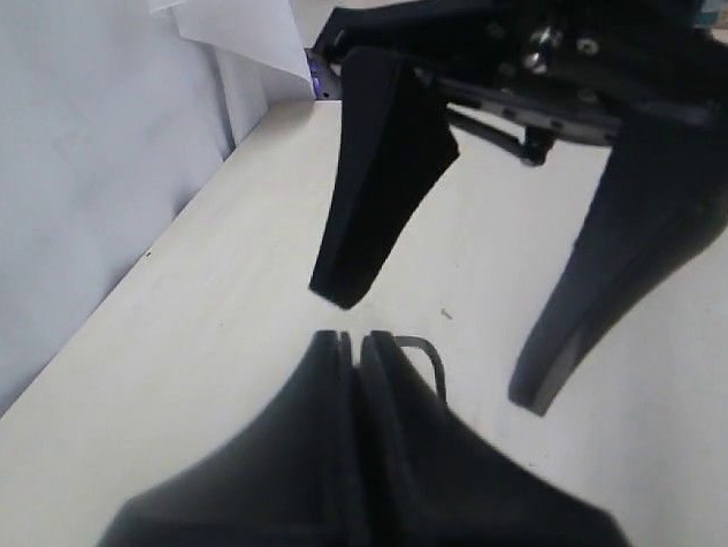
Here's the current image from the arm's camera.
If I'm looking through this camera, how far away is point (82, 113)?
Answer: 0.605 meters.
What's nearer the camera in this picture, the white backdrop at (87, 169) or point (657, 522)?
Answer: Point (657, 522).
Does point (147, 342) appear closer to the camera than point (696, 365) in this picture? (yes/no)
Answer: No.
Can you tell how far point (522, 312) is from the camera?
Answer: 0.571 meters.
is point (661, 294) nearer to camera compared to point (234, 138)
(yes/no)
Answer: Yes.
